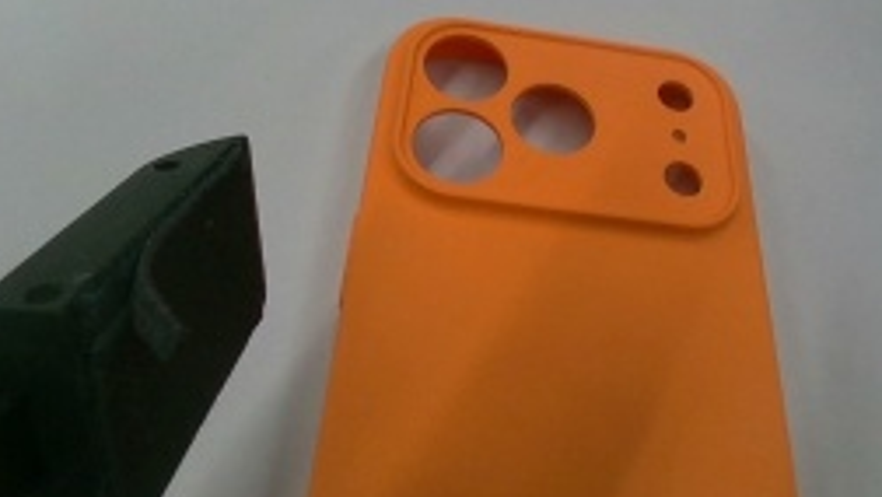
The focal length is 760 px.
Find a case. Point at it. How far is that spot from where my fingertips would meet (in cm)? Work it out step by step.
Where the fingertips would meet: pixel (576, 208), depth ≈ 11.2 cm
Case: pixel (551, 376), depth ≈ 12.1 cm
Forward = object depth - fingertip depth = 12.1 - 11.2 = 0.9 cm
Right of the fingertips ≈ -0.3 cm
Down from the fingertips ≈ 2.7 cm
Total distance = sqrt(forward^2 + right^2 + down^2) = sqrt(0.9^2 + (-0.3)^2 + 2.7^2) = 2.9 cm
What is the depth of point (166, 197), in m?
0.08
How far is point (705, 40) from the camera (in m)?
0.19
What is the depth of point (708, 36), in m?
0.19
